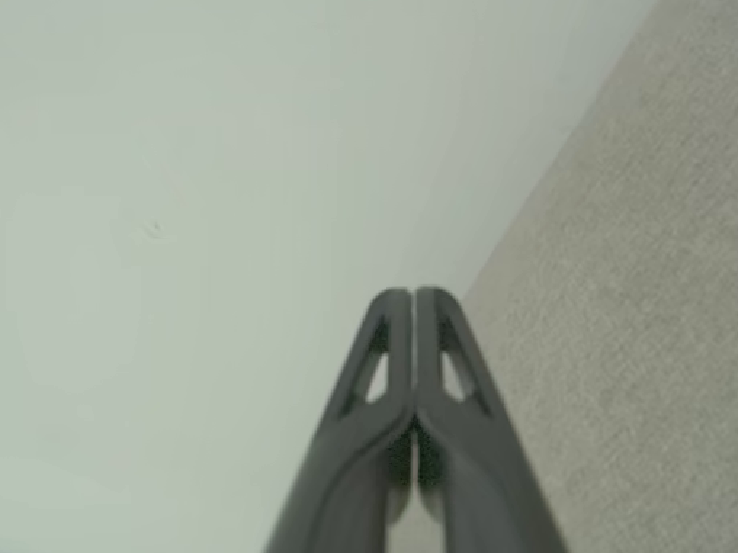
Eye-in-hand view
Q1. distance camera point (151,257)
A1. ~0.736 m

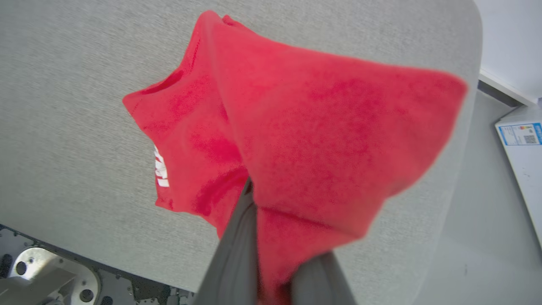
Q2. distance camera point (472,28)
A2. ~0.277 m

